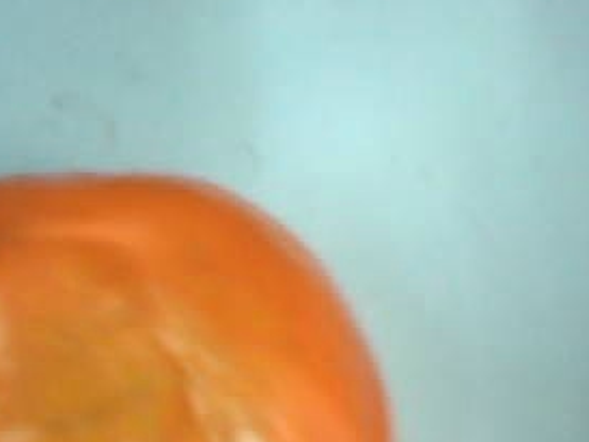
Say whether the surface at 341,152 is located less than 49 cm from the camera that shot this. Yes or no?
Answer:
Yes
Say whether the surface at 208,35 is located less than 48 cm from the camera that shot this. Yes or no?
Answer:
Yes
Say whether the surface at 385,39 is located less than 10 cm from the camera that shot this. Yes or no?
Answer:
No
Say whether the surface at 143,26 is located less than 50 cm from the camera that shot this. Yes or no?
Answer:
Yes
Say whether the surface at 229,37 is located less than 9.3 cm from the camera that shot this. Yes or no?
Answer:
No
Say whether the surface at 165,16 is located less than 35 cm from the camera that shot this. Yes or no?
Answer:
Yes
